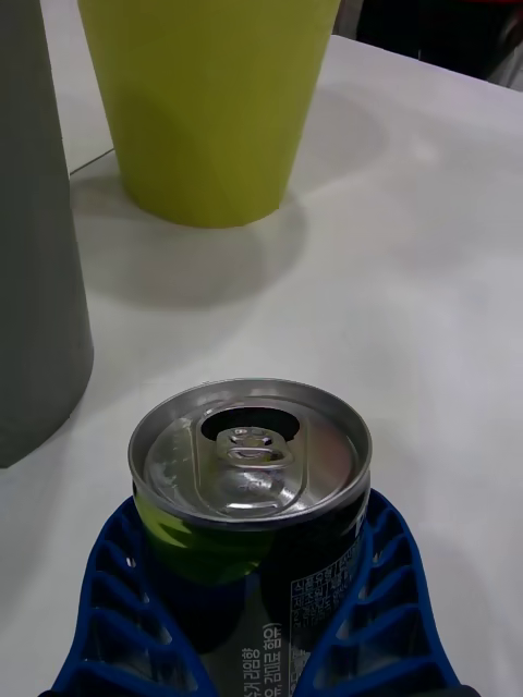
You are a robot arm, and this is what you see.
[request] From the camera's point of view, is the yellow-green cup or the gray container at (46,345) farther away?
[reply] yellow-green cup
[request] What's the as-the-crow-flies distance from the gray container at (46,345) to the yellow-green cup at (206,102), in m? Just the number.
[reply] 0.190
